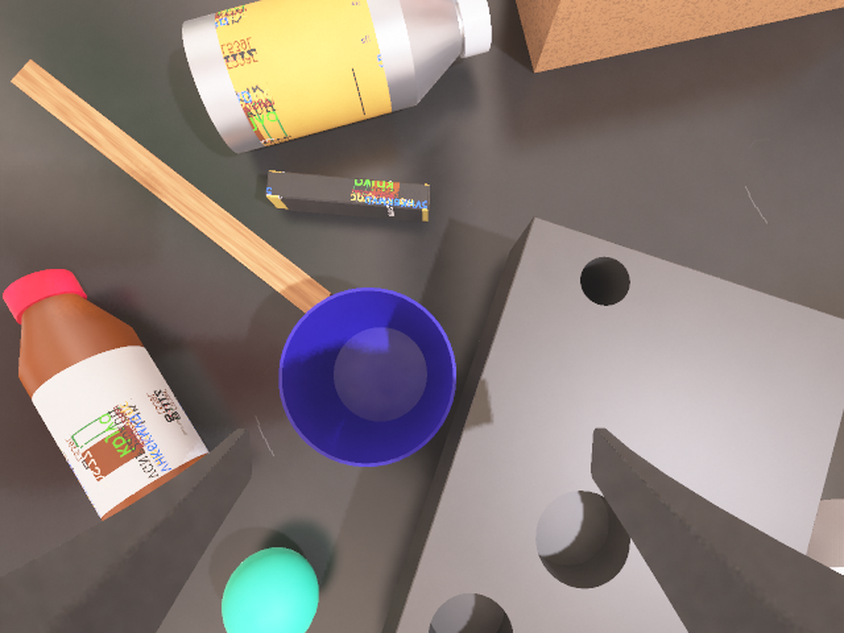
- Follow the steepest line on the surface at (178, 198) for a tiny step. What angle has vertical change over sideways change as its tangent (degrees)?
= 0
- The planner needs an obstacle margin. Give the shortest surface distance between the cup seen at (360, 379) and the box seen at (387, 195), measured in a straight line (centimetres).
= 4.9
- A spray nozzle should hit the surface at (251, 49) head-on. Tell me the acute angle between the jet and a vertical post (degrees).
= 12
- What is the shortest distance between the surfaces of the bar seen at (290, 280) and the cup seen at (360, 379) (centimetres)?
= 1.6
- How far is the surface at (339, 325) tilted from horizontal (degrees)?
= 75
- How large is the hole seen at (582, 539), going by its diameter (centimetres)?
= 3.6
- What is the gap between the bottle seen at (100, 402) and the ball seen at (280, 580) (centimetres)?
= 3.7
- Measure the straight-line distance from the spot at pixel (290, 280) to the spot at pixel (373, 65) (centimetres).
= 11.1
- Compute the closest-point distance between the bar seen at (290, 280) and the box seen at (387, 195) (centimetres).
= 1.8
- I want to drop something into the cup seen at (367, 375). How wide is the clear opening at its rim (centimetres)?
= 7.0
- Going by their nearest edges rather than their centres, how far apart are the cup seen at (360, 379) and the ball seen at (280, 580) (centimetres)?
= 5.8
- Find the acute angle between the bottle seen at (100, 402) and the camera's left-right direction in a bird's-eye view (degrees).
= 56
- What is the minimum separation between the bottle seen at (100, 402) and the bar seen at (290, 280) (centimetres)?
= 5.6
